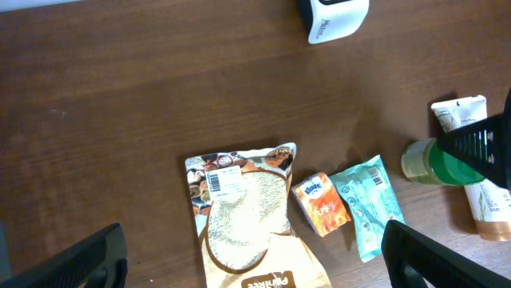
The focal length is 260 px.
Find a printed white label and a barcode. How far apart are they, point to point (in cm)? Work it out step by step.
Printed white label: at (224, 179), depth ≈ 35.7 cm
Barcode: at (373, 171), depth ≈ 36.1 cm
Gap across the image ≈ 20.7 cm
Depth gap = 36.1 − 35.7 = 0.4 cm
Straight-line distance = √(gap across the image² + depth gap²) = √(20.7² + 0.4²) = 20.7 cm
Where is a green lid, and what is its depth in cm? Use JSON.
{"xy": [453, 171], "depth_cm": 31.1}
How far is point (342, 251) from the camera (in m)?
0.37
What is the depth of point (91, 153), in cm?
35.7
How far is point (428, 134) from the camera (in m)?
0.41
